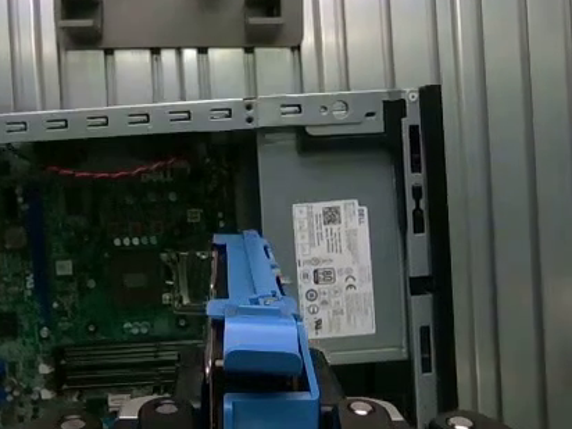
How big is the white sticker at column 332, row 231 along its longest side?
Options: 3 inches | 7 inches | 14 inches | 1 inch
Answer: 3 inches
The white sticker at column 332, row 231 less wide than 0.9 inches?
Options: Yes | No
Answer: No
